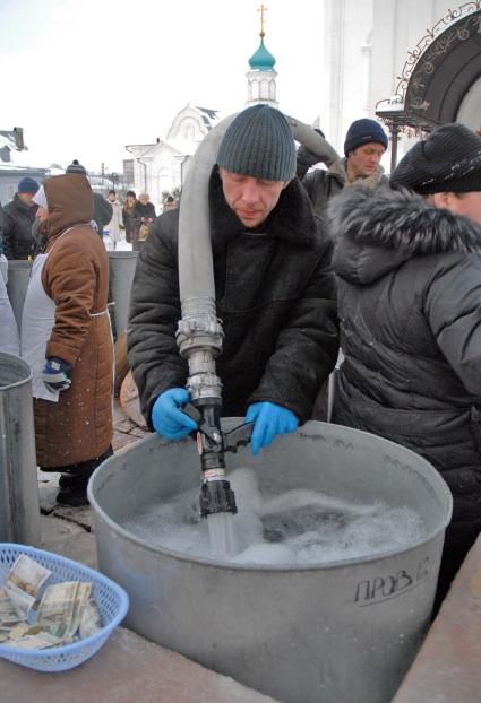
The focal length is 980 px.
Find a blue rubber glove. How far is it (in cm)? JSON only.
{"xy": [268, 423], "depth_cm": 261.9}
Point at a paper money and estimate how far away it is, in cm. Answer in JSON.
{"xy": [25, 583], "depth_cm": 224.0}
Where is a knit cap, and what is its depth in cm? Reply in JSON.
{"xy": [259, 145], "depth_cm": 256.3}
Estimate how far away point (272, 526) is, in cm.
267.1
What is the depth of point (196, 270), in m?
2.61
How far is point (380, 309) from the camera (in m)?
2.58
